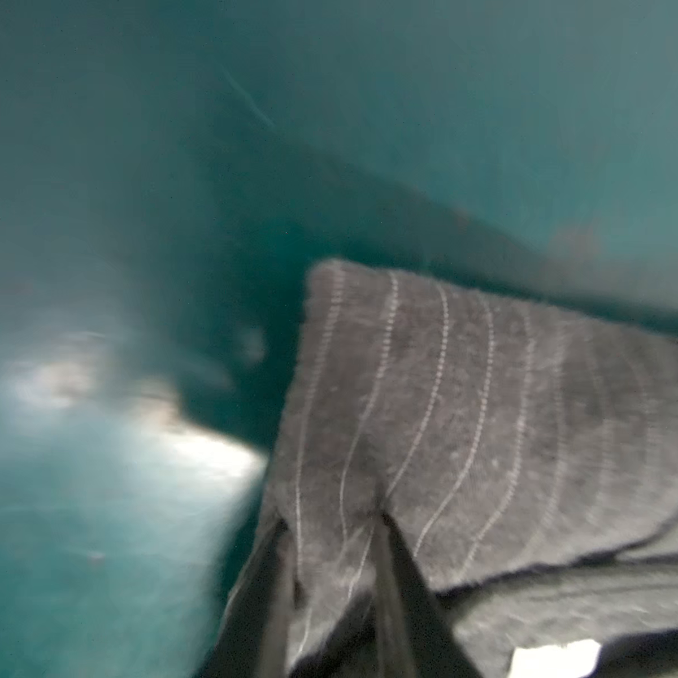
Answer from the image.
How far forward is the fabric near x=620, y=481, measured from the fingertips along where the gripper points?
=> 0.016 m
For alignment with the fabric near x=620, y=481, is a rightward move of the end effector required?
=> yes
